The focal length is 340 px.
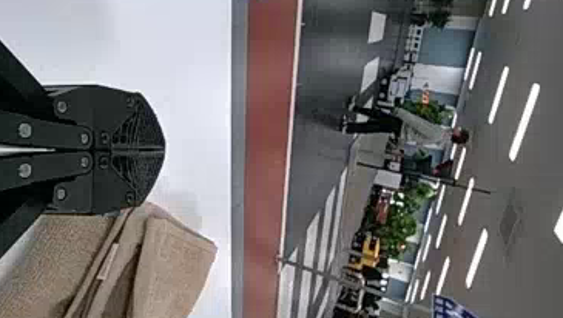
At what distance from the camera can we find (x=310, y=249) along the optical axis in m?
5.01

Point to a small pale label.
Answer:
(108, 261)

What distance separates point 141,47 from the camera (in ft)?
0.95

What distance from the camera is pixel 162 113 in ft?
1.10

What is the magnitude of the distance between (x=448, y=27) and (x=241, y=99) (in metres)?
12.90

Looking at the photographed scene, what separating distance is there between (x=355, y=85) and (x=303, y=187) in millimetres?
2551

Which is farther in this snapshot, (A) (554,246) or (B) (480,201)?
(B) (480,201)

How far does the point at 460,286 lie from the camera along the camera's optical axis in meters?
6.86

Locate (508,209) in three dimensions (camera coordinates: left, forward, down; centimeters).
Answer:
(-352.6, 525.2, 78.0)

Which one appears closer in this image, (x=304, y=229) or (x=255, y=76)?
(x=255, y=76)

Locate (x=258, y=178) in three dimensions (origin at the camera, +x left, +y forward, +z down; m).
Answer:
(0.197, 2.823, 0.161)

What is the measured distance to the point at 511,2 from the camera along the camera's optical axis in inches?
317.24

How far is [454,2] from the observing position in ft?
39.84

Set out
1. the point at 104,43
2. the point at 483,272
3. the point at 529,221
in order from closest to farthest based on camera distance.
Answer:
the point at 104,43
the point at 529,221
the point at 483,272

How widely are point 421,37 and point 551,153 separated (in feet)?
32.67

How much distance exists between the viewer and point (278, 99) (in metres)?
2.83

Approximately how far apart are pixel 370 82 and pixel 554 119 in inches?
137.50

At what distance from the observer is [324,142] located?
4521mm
